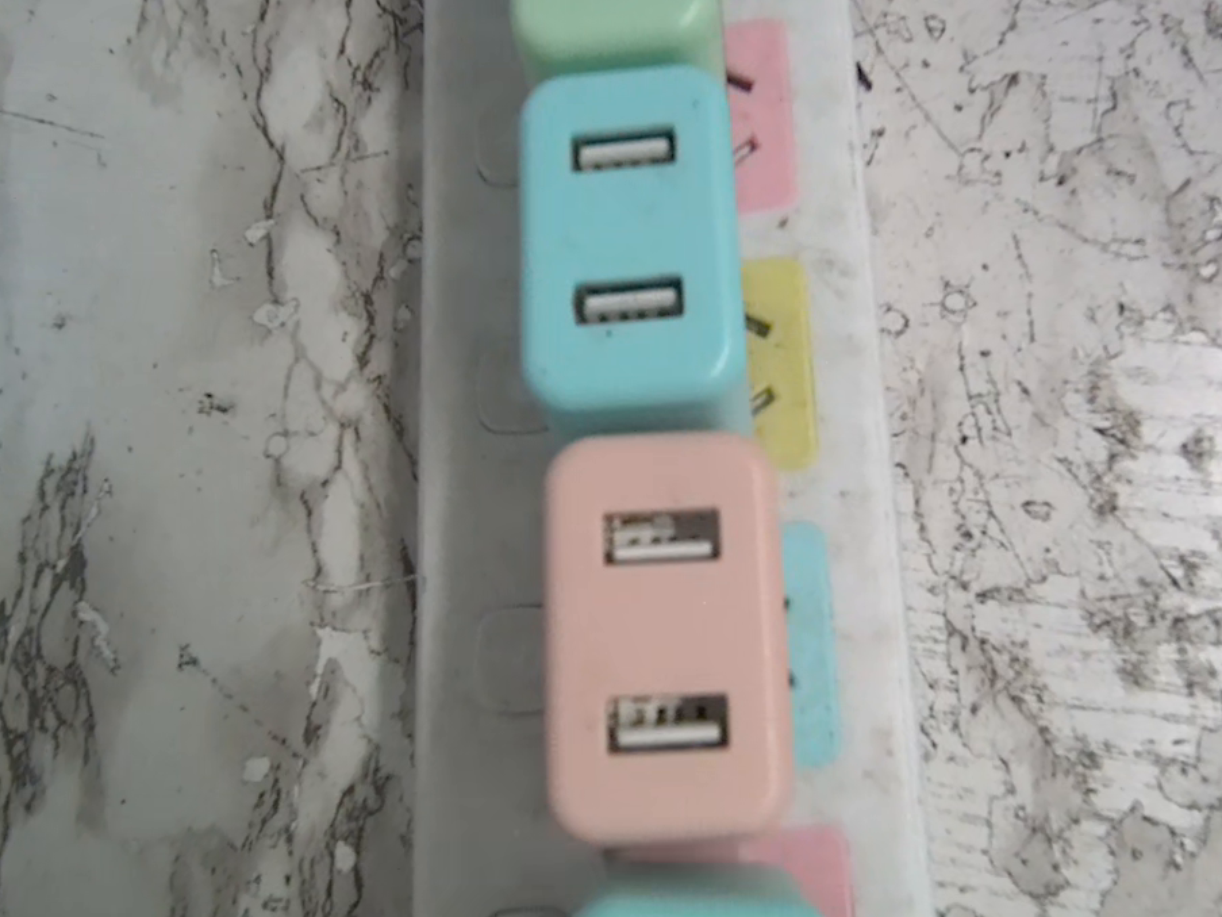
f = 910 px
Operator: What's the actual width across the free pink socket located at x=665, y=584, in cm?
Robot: Somewhere near 2.4 centimeters.
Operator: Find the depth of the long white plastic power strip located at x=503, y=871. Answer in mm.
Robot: About 131 millimeters from the camera.
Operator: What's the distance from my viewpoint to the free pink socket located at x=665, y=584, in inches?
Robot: It's 3.7 inches away.
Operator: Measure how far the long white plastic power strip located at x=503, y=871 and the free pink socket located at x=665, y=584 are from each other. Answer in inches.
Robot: It comes to 2.5 inches.
